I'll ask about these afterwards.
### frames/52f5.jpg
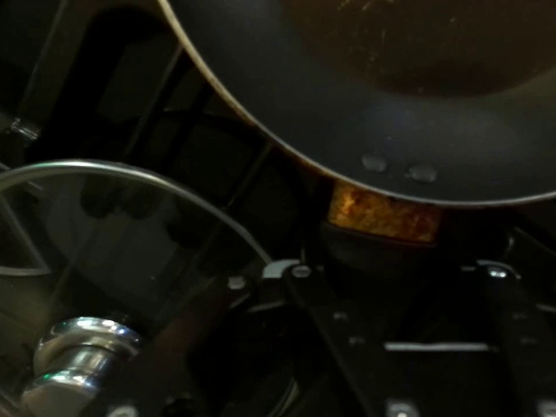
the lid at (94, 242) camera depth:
8.1 in
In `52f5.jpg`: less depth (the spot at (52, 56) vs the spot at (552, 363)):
The spot at (552, 363)
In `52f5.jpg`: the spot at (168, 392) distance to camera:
3.2 in
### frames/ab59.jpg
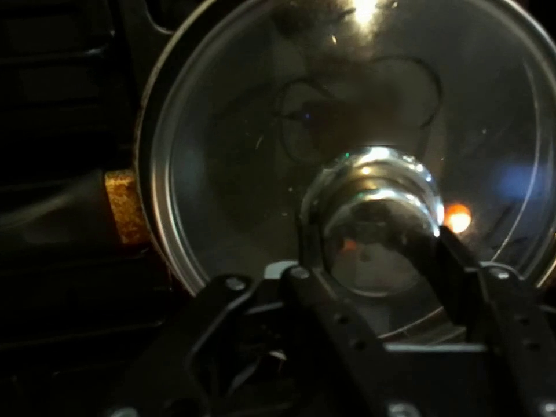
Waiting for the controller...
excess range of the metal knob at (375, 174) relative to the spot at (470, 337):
1.6 in
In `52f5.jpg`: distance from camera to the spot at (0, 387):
9.6 in
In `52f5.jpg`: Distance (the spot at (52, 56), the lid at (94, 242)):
3.5 in
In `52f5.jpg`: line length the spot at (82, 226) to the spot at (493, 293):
6.9 in
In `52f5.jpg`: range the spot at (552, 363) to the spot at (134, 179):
6.3 in
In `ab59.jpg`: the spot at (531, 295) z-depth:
4.7 in
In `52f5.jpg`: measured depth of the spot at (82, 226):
8.0 in
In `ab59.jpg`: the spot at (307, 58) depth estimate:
6.7 in
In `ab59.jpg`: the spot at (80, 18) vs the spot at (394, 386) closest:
The spot at (394, 386)
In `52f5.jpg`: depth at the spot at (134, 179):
7.2 in
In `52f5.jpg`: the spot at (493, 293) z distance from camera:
4.3 in
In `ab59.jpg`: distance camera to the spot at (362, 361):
3.2 in
